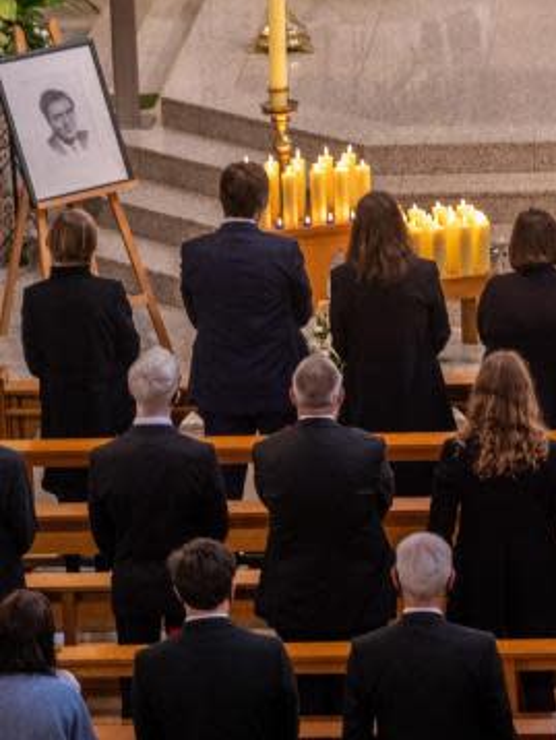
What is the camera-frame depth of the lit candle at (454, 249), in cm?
1802.5
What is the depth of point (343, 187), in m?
18.136
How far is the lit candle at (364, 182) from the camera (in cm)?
1823.2
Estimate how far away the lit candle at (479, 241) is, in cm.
1809.4
